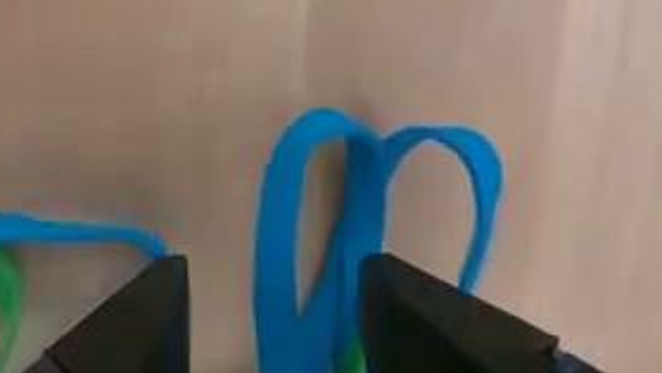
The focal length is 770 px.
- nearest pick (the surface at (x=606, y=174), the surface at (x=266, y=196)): surface at (x=266, y=196)
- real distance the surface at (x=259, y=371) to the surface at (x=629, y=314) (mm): 80
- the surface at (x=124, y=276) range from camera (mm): 113
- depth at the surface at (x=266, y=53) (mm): 114
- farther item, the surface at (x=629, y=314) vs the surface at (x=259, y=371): surface at (x=629, y=314)
